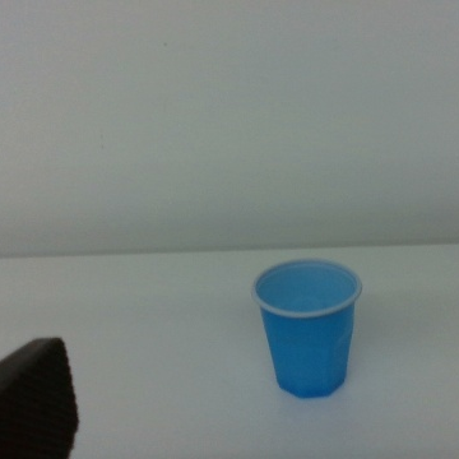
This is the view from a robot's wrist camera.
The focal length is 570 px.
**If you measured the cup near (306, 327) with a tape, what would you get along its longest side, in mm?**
89 millimeters.

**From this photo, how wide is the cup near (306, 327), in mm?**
57 millimeters.

